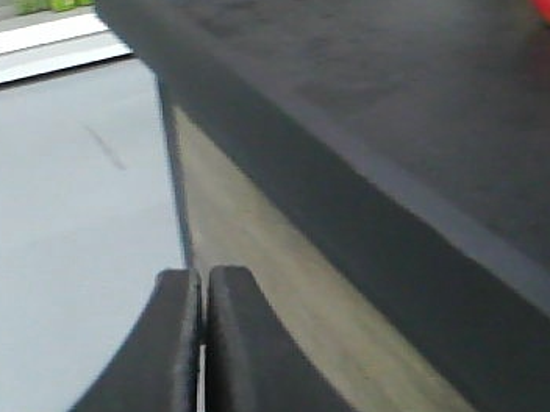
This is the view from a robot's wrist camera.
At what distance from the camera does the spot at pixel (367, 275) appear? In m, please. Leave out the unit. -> 0.581
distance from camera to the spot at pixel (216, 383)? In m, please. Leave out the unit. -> 0.104
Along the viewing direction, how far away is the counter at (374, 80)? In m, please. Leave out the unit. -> 0.843
